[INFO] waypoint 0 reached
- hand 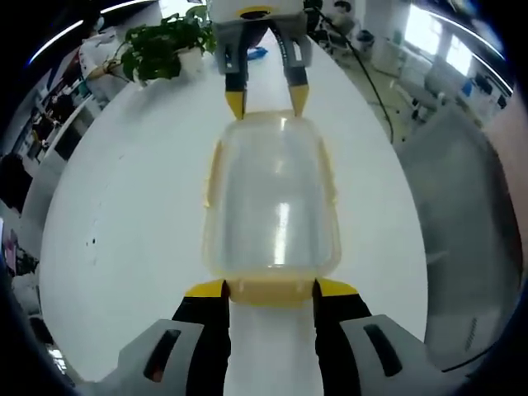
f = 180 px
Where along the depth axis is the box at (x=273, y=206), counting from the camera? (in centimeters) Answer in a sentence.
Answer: The image puts the box at (x=273, y=206) at a depth of 21.5 centimeters.
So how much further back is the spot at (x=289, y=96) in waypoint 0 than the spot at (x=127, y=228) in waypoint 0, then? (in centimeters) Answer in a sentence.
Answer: How much farther the spot at (x=289, y=96) in waypoint 0 is than the spot at (x=127, y=228) in waypoint 0 from the camera: 13.2 centimeters.
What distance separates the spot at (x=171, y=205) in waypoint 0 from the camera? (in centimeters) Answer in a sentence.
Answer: The spot at (x=171, y=205) in waypoint 0 is at a depth of 23.3 centimeters.
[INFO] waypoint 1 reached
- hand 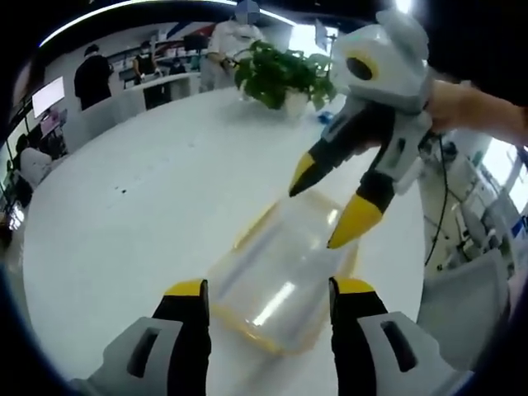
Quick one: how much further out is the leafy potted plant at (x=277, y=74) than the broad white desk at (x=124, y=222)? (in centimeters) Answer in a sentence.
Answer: The depth gap between the broad white desk at (x=124, y=222) and the farther leafy potted plant at (x=277, y=74) is 20.9 centimeters.
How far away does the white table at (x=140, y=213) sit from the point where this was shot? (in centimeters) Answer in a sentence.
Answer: From the lens, the white table at (x=140, y=213) is about 24.7 centimeters away.
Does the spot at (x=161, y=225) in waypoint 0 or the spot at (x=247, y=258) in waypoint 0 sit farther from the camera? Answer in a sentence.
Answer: Of the spot at (x=161, y=225) in waypoint 0 and the spot at (x=247, y=258) in waypoint 0, the one sitting further away is the spot at (x=161, y=225) in waypoint 0.
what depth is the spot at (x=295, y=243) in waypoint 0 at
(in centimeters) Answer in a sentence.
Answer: The spot at (x=295, y=243) in waypoint 0 has a depth from the camera of 19.5 centimeters.
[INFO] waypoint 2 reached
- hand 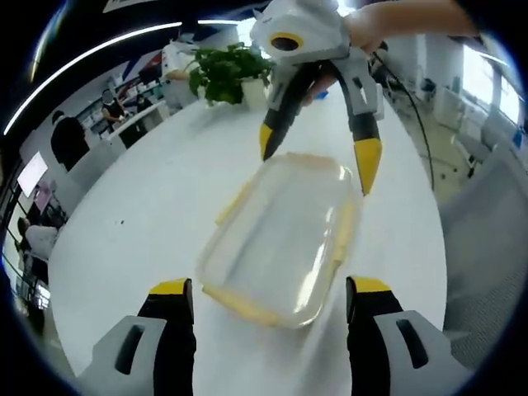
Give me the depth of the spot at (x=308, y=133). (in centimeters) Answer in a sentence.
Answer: The image puts the spot at (x=308, y=133) at a depth of 38.7 centimeters.
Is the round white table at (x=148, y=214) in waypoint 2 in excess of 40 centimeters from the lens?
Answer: no
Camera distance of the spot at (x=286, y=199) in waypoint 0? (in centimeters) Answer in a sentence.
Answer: The image puts the spot at (x=286, y=199) in waypoint 0 at a depth of 21.8 centimeters.
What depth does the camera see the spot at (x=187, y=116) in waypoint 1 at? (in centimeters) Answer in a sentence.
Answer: The distance from the camera to the spot at (x=187, y=116) in waypoint 1 comes out to 57.4 centimeters.
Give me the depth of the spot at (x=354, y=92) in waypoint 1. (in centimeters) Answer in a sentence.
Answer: The spot at (x=354, y=92) in waypoint 1 appears at a camera distance of 12.9 centimeters.
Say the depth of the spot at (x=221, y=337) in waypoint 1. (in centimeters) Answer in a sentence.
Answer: The z-distance from the camera to the spot at (x=221, y=337) in waypoint 1 is 14.5 centimeters.
